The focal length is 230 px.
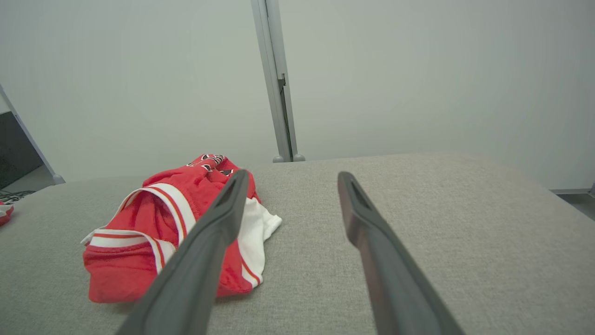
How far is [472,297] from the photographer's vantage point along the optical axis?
18.7 centimetres

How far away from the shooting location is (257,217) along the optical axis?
10.37 inches

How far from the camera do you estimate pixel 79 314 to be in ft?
0.692

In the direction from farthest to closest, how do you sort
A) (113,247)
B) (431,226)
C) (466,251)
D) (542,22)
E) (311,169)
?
(542,22) → (311,169) → (431,226) → (466,251) → (113,247)

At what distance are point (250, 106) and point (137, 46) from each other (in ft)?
1.188

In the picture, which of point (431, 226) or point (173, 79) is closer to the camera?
point (431, 226)

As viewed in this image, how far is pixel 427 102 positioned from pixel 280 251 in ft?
1.973

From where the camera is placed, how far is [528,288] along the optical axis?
0.186 metres

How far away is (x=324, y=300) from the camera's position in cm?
20.0

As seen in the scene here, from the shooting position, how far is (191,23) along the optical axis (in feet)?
1.976

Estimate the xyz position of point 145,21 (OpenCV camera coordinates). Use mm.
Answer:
(-417, -398, 610)

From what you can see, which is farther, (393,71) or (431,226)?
(393,71)

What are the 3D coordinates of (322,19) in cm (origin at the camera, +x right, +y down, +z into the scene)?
(6.5, -36.6, 56.5)

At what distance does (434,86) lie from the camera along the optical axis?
0.605m

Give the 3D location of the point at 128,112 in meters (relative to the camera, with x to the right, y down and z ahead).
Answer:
(-0.556, -0.175, 0.744)

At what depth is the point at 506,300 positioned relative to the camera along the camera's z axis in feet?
0.594

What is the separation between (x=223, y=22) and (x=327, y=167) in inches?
19.19

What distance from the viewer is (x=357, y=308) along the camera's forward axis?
191 millimetres

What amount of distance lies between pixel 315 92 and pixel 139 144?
643mm

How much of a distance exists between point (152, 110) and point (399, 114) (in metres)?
0.770

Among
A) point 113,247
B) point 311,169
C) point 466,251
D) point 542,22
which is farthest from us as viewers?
point 542,22

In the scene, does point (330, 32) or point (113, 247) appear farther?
point (330, 32)

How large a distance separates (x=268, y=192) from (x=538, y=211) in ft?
1.151
